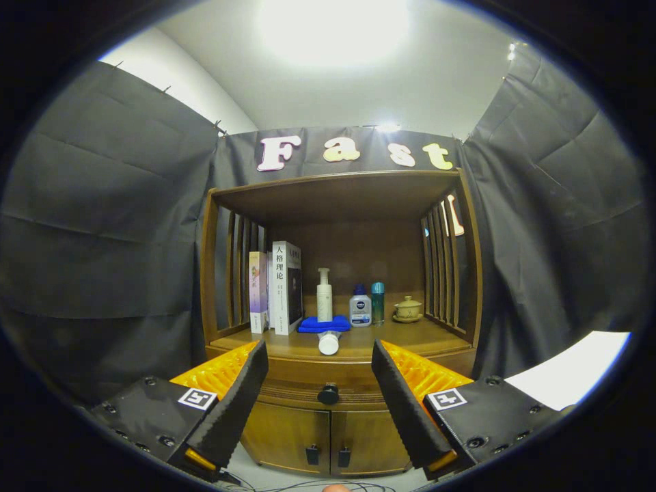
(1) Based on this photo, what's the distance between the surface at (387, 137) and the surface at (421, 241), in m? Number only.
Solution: 1.212
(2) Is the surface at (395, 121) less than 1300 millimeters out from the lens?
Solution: no
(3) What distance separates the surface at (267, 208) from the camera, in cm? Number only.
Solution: 57.4
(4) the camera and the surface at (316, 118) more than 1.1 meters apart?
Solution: yes
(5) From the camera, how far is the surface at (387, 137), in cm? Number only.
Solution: 146.3
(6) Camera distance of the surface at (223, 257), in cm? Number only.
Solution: 96.4
